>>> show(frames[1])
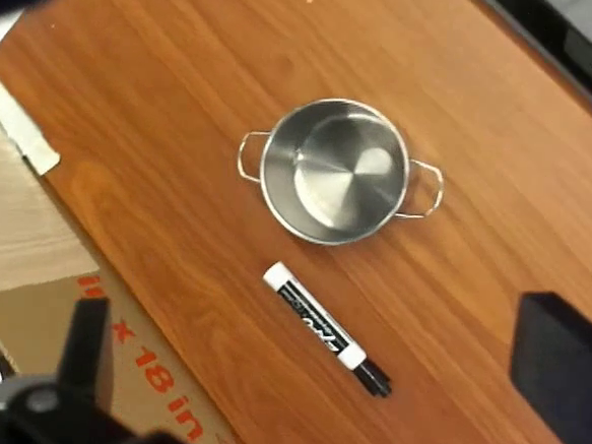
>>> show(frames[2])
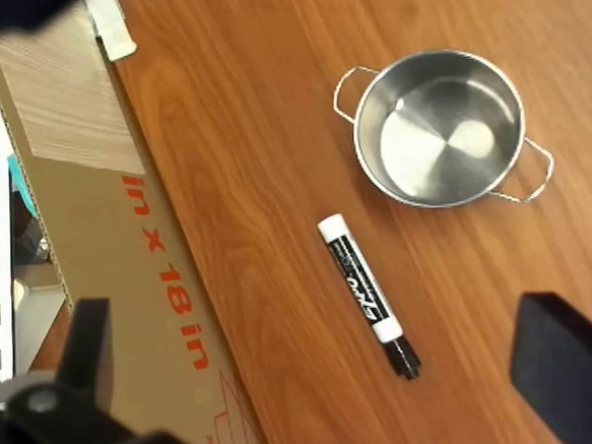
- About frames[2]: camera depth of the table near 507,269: 516 mm.
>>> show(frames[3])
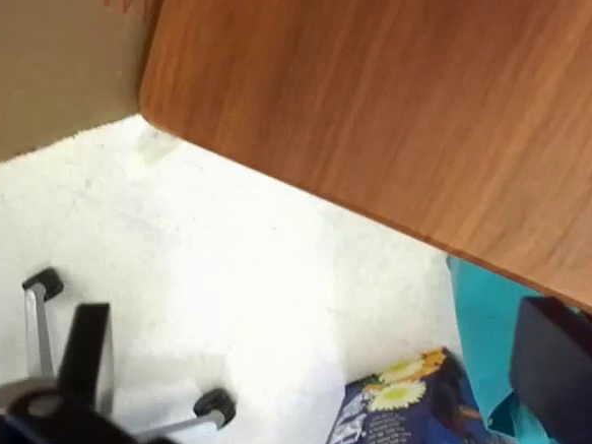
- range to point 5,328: 1472 mm.
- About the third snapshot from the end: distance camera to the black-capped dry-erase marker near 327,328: 557 mm.
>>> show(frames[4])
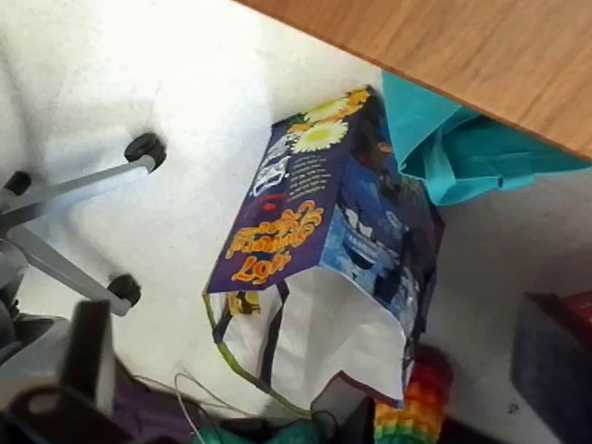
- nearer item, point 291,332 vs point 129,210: Point 291,332.
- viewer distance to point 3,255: 1017 mm.
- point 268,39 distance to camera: 1185 mm.
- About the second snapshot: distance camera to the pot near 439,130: 533 mm.
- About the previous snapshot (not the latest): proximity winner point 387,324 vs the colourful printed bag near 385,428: The colourful printed bag near 385,428.
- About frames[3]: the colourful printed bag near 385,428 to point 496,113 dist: 787 mm.
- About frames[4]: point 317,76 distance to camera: 1206 mm.
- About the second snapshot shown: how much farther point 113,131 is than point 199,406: 89 mm.
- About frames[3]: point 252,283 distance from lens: 1267 mm.
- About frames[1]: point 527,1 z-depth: 556 mm.
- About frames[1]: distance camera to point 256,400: 592 mm.
